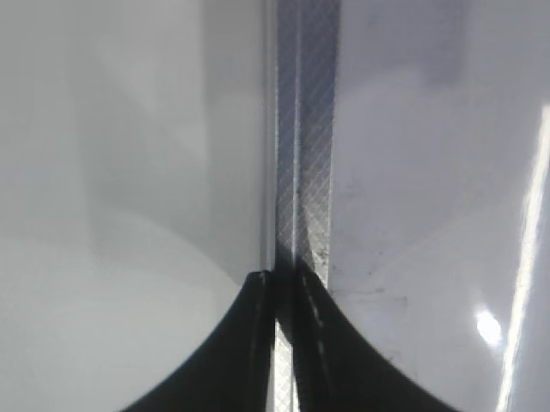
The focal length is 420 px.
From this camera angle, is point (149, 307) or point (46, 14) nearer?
point (46, 14)

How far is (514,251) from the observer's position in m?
0.157

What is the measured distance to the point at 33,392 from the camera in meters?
0.143

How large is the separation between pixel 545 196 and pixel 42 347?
180 millimetres

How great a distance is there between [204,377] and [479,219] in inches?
4.69

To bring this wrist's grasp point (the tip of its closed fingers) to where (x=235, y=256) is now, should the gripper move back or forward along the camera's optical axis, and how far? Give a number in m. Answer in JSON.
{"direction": "forward", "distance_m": 0.024}

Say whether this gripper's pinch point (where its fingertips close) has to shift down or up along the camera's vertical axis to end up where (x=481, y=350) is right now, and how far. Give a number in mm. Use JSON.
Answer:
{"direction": "down", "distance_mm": 27}

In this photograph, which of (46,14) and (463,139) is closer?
(46,14)

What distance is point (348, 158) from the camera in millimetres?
138

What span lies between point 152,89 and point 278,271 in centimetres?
6.8

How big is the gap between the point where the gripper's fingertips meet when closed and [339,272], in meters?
0.036

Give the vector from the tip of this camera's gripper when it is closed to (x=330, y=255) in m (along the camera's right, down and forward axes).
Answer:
(0.017, -0.013, 0.027)

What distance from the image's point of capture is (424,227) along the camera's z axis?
149mm

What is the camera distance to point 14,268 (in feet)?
0.428

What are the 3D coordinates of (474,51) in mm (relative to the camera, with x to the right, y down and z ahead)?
(63, -44, 134)

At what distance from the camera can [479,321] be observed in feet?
0.537

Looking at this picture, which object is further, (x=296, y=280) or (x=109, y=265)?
(x=109, y=265)

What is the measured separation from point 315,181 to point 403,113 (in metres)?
0.035

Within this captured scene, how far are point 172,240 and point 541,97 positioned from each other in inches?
5.15

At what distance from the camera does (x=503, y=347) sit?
169mm

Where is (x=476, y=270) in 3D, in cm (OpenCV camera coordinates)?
(7.4, 2.9, 15.7)

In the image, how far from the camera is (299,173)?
13.7 centimetres

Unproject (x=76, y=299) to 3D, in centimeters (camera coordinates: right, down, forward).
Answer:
(-6.4, 3.5, 13.7)

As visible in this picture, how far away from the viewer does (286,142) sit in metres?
0.134

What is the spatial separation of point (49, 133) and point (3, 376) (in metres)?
0.083
